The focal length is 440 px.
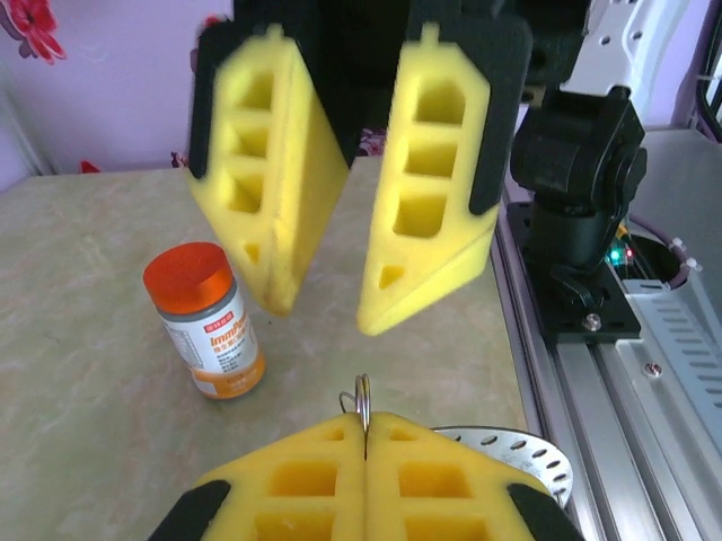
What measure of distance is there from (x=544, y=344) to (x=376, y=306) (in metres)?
0.280

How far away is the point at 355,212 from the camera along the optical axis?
1.719 feet

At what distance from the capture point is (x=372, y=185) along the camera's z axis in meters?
0.575

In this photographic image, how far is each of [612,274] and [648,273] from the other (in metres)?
0.047

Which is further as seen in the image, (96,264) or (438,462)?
(96,264)

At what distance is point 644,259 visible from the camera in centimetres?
39.9

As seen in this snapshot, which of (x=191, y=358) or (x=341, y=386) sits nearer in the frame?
(x=191, y=358)

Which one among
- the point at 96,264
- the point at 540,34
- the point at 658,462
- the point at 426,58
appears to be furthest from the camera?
the point at 96,264

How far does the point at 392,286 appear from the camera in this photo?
9.6 cm

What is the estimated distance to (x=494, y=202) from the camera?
3.53 inches

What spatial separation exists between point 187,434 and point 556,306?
0.958ft

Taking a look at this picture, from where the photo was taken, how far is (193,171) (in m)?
0.107

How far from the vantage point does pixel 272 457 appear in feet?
0.236

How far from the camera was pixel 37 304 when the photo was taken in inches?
17.38

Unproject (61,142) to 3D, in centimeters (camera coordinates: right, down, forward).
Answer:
(-50.8, -21.6, 74.3)

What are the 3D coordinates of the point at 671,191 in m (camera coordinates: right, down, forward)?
(0.346, -0.088, 0.488)

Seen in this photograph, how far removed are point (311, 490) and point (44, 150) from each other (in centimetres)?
89.4
